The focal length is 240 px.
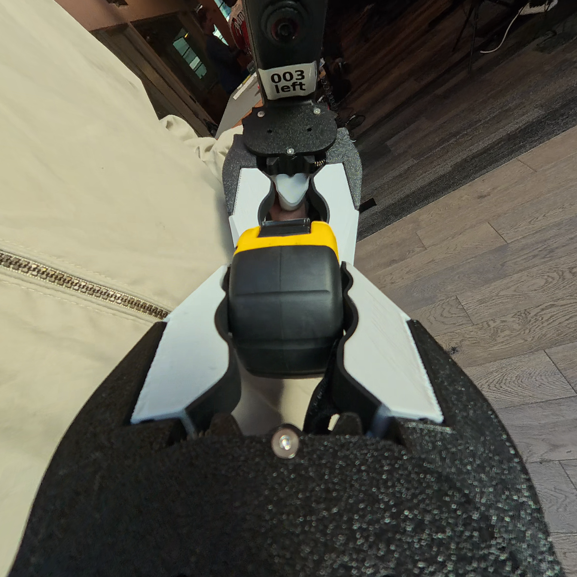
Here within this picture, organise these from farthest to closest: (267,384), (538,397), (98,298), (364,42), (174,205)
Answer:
(364,42) > (538,397) > (267,384) > (174,205) > (98,298)

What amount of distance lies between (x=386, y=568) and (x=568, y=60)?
2.624 meters

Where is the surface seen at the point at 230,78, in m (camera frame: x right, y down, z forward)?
(-0.936, -3.410, 3.938)

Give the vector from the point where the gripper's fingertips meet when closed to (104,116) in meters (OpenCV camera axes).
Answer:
(-0.153, -0.129, 0.050)

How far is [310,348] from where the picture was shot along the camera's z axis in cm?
9.8

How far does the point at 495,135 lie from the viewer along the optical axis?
151.9cm

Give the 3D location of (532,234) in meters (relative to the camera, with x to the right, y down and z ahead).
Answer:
(1.135, -0.250, 1.127)

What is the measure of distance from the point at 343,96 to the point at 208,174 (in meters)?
3.945

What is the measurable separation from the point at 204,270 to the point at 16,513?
0.534 feet

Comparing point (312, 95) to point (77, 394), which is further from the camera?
point (312, 95)

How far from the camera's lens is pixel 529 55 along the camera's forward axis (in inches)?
65.74

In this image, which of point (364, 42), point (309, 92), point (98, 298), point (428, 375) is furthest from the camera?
point (364, 42)

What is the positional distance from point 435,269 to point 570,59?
156.4 cm

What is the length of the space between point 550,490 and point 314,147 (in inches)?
48.79

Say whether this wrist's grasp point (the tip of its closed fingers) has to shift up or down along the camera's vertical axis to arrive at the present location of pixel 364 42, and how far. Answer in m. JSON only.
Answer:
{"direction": "up", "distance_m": 3.815}

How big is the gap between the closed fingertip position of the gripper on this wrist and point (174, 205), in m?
0.128

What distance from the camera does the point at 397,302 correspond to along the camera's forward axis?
1.362 m

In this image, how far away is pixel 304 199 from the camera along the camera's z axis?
0.209 m

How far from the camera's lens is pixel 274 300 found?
0.312 feet

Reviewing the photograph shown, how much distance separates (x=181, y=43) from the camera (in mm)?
4383

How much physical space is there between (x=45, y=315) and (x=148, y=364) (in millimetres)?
119

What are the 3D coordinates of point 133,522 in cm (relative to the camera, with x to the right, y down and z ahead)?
(-2.6, 4.0, 4.1)

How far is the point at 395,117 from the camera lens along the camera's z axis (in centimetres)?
229.8

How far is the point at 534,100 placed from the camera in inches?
58.00

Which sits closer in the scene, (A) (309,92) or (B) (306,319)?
(B) (306,319)

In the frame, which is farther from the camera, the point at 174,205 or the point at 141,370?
the point at 174,205

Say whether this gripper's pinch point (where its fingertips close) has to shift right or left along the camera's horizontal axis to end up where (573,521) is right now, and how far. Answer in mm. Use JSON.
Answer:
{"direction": "right", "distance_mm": 839}
